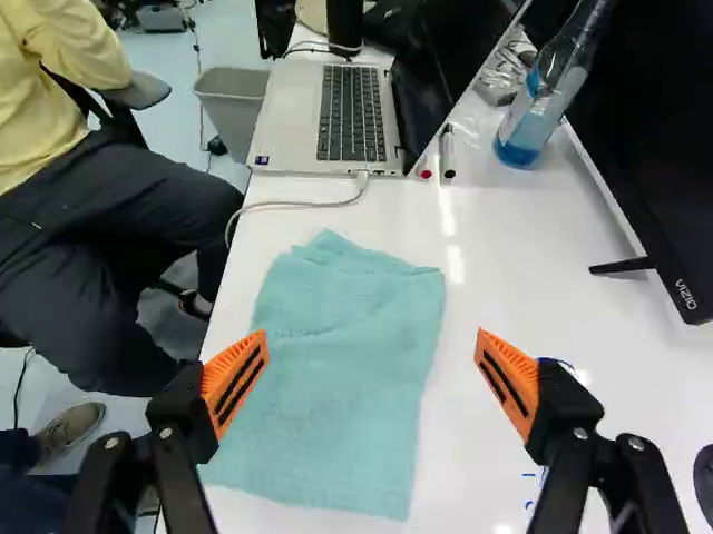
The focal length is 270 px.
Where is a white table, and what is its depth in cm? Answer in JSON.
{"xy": [558, 256], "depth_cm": 34.5}
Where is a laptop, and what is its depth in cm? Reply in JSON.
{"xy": [351, 117], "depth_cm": 43.7}
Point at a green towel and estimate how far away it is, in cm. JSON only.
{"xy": [335, 367], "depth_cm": 22.9}
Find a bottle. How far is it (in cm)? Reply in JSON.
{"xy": [535, 121], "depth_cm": 36.9}
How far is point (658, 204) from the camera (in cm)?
28.9
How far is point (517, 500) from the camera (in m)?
0.21
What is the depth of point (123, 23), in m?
2.14
